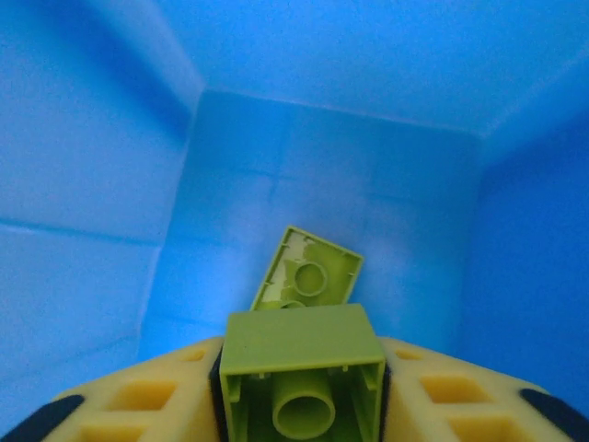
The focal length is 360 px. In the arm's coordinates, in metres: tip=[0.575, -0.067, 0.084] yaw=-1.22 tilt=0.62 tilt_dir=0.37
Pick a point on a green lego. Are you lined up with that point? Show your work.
Green lego: pixel (302, 342)
Where the gripper would land, going straight down: (301, 355)
Offset right in the picture ~ 0.000 m
Offset up in the picture ~ 0.006 m
Picture right, in the arm's axes = (cos(yaw), sin(yaw)) = (cos(-1.22), sin(-1.22)) = (0.344, -0.939)
Picture up, in the arm's axes = (-sin(yaw), cos(yaw)) = (0.939, 0.344)
Move = offset right * picture right + offset up * picture up = 0.000 * (0.344, -0.939) + 0.006 * (0.939, 0.344) = (0.006, 0.002) m
Target = tip + move = (0.575, -0.067) + (0.006, 0.002) = (0.581, -0.065) m
Distance to move = sqrt(0.006**2 + 0.002**2) = 0.006 m
Lined up (within 0.02 m)? 0.006 < 0.02, so yes
